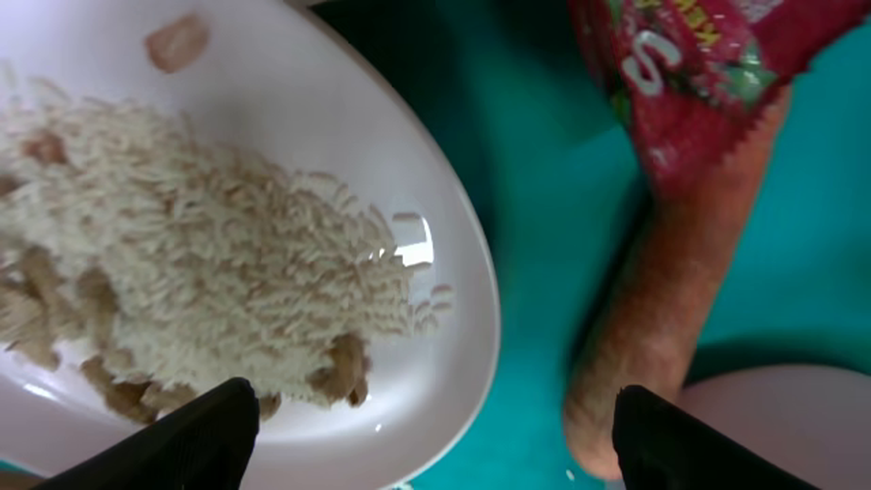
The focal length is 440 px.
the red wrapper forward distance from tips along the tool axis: 8 millimetres.
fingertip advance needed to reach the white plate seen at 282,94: 30 millimetres.
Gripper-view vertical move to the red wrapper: Up.
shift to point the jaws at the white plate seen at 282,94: 33 millimetres left, 60 millimetres up.
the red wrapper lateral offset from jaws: 43 millimetres right.
